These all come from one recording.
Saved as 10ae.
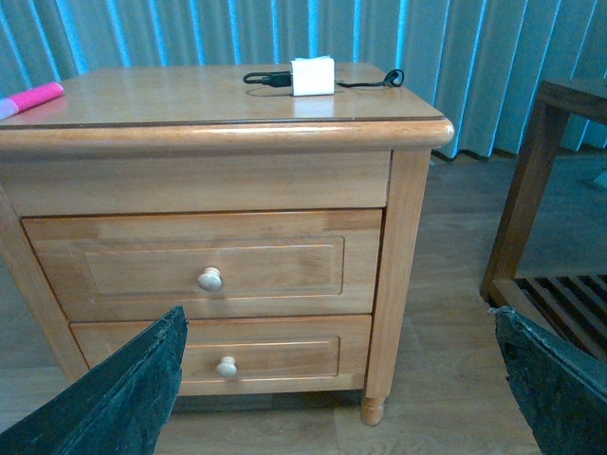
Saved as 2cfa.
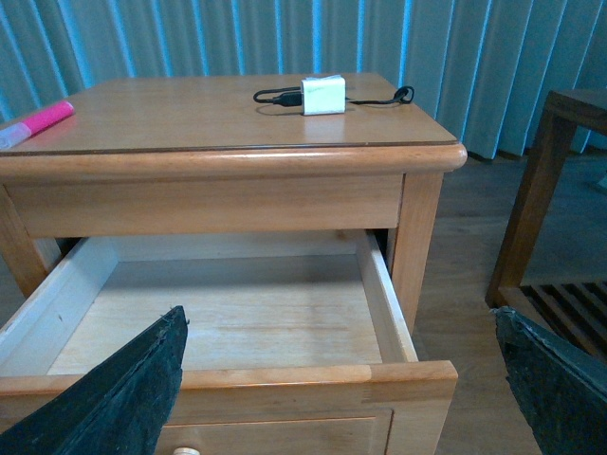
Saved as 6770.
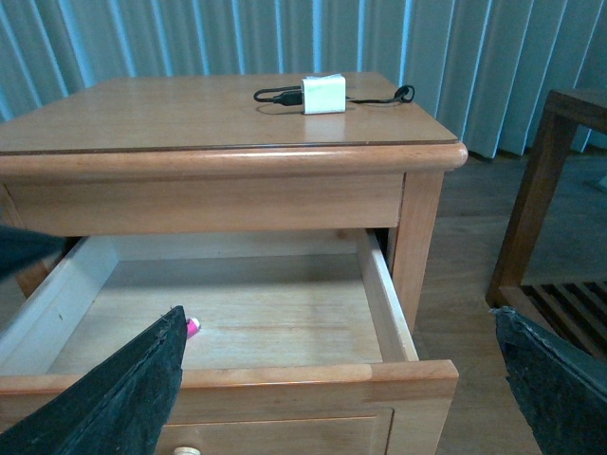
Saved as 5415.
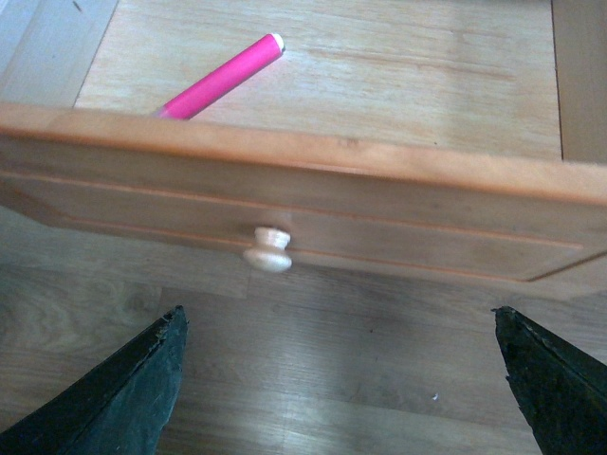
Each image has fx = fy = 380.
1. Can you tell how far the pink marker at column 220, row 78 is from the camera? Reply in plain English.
10.3 inches.
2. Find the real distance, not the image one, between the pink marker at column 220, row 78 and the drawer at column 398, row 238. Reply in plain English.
Approximately 6.8 inches.
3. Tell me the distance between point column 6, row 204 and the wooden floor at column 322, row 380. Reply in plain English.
Roughly 15.3 inches in a straight line.
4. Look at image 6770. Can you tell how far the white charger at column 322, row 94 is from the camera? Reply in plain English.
Close to 16.6 inches.
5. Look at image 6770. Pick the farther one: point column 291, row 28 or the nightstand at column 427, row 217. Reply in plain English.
It would be point column 291, row 28.
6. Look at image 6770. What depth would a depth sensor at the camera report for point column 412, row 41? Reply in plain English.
I'd say 54.5 inches.
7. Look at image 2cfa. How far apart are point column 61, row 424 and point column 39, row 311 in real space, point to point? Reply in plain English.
About 14.5 inches, straight-line.
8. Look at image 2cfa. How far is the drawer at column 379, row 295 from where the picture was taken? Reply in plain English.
14.8 inches, roughly.
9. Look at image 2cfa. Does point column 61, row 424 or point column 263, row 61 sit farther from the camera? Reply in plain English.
Point column 263, row 61, it's more distant.
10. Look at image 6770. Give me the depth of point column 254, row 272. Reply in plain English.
19.9 inches.
